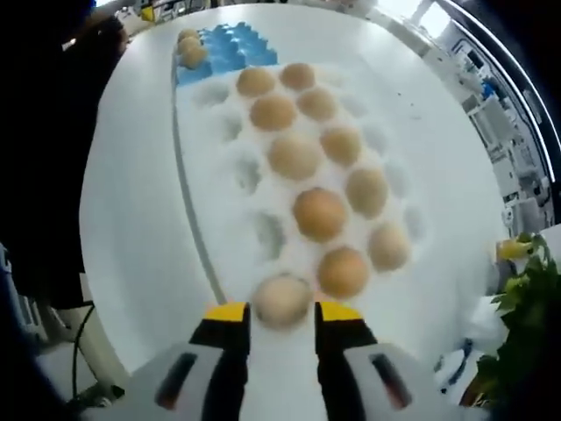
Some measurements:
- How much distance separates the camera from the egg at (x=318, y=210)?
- Close to 13.1 cm.
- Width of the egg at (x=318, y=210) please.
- Around 3.7 cm across.
